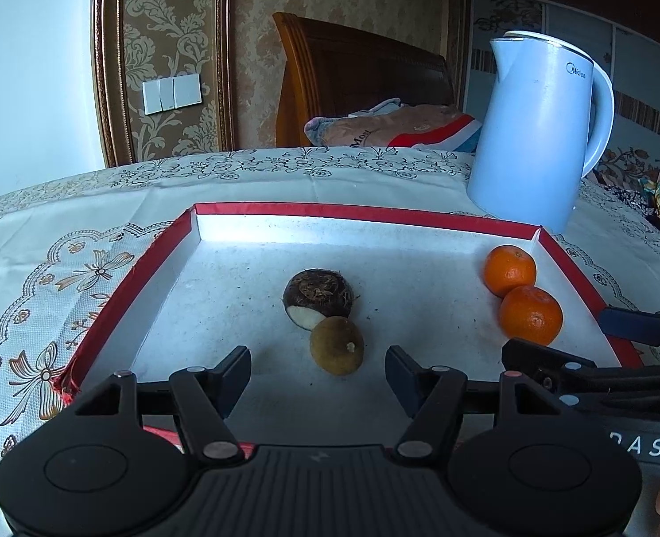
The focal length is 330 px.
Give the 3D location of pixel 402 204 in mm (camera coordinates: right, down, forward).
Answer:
(81, -72, 361)

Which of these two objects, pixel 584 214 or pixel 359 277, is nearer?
pixel 359 277

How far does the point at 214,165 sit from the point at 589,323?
1.602ft

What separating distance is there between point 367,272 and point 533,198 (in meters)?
0.24

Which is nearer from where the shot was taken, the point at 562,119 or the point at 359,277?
the point at 359,277

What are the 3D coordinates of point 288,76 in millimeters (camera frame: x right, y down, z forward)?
(-138, -659, 999)

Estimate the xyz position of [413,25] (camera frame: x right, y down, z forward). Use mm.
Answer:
(557, -1569, 1675)

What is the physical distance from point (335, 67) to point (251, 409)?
1.27m

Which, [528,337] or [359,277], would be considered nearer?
[528,337]

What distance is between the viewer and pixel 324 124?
3.488 ft

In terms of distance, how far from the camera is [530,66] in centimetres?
26.2

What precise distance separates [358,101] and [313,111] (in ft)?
1.03

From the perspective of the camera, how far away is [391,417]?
15.1cm

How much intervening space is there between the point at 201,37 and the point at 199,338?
89.8 centimetres

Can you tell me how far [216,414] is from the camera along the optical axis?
0.07 m

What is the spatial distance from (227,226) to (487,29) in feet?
12.35

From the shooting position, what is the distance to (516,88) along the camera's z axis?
0.945ft

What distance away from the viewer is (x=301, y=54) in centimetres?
95.6

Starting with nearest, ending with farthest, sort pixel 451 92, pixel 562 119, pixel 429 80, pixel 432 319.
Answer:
pixel 432 319 → pixel 562 119 → pixel 429 80 → pixel 451 92

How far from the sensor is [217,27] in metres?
0.72

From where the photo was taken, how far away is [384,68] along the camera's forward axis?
140.7 cm

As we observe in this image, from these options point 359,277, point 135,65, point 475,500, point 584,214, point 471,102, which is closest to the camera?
point 475,500

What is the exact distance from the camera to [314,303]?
18.5 cm
